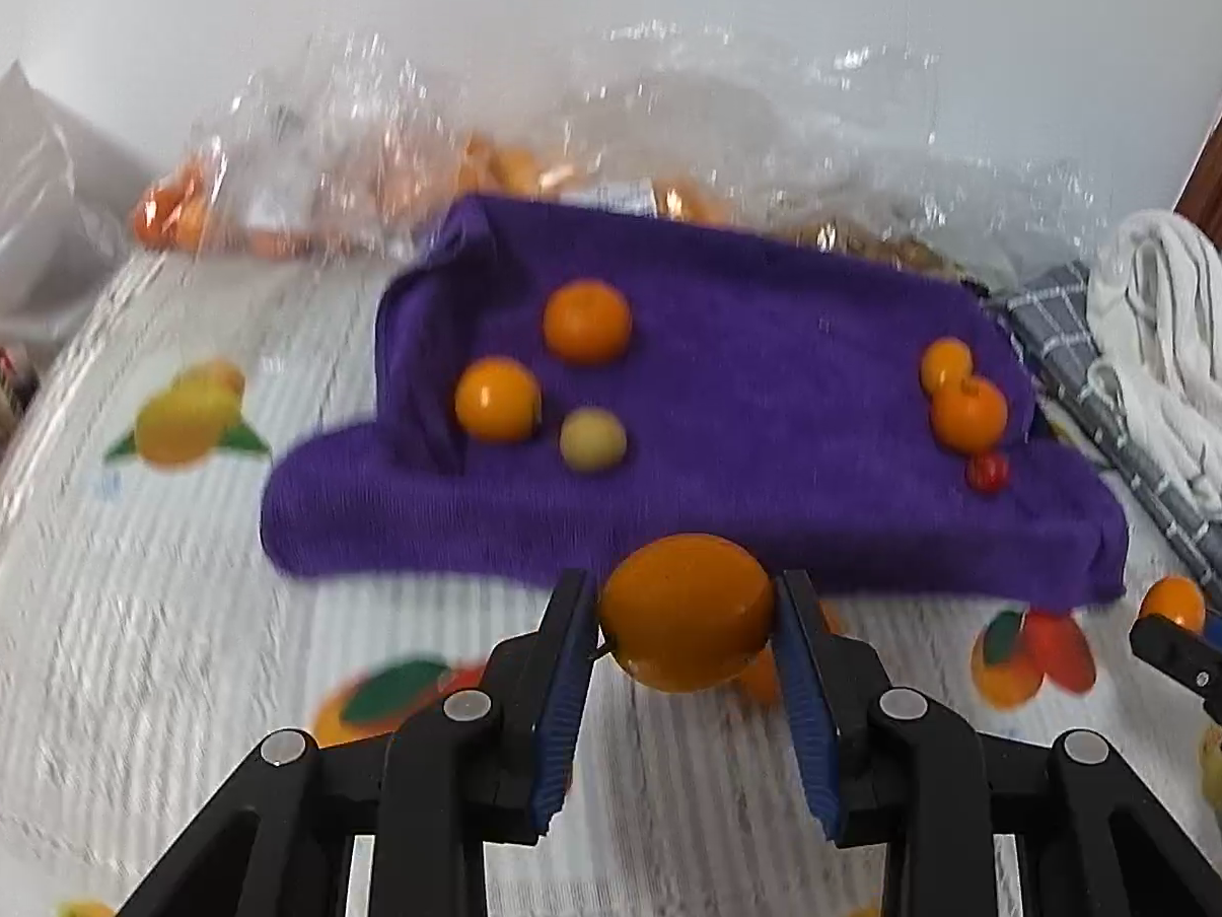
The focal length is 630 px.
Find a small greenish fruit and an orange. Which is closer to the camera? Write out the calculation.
Small greenish fruit: pixel (591, 440), depth ≈ 23.7 cm
Orange: pixel (690, 623), depth ≈ 11.0 cm
Depths: 11.0 < 23.7
Closer to the camera: orange
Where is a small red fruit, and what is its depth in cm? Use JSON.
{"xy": [990, 473], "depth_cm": 29.0}
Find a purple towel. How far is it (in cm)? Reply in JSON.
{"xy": [741, 454], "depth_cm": 27.6}
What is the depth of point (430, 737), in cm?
6.6
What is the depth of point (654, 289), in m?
0.35
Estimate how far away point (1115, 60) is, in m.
0.40
